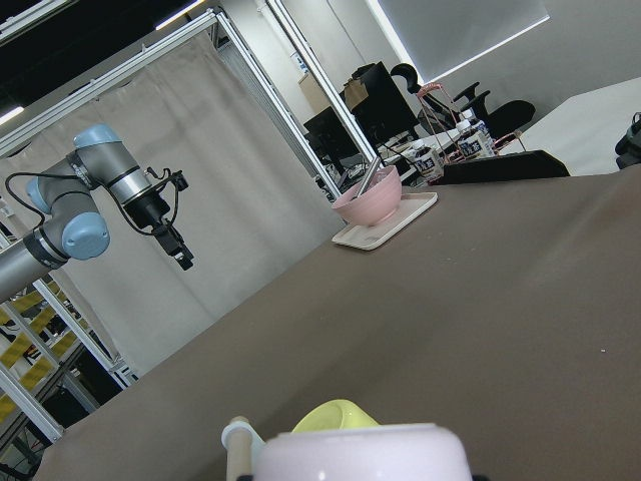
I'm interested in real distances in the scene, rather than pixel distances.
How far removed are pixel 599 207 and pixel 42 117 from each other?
1.85 metres

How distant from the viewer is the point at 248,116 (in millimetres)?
1888

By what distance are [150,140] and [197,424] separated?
52.58 inches

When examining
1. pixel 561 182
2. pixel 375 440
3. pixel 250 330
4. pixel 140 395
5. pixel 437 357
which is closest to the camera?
pixel 375 440

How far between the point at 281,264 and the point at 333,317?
1120mm

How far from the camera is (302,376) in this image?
0.70 metres

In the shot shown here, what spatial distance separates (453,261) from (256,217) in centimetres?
127.7

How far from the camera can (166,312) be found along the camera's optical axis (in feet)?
6.09

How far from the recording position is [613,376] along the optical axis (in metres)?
0.37

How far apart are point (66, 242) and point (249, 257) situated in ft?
3.71

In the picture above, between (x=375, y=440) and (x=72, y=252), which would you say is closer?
(x=375, y=440)

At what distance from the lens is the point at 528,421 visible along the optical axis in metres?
0.39

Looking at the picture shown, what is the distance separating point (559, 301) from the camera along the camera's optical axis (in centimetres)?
49.5

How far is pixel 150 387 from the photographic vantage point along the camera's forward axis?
1.16 metres

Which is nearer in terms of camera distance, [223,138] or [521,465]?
[521,465]

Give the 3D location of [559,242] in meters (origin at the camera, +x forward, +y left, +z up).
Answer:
(0.596, -0.306, -0.004)

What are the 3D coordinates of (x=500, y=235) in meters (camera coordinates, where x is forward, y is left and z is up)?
(0.713, -0.275, 0.005)

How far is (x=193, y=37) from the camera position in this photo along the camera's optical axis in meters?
1.83

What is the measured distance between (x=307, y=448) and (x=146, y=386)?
123.5 centimetres

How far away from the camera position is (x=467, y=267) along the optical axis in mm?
690

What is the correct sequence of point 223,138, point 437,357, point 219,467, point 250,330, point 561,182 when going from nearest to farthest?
point 437,357
point 219,467
point 561,182
point 250,330
point 223,138

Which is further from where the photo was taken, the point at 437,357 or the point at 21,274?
the point at 21,274

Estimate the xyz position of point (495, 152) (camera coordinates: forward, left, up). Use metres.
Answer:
(1.095, -0.410, 0.204)
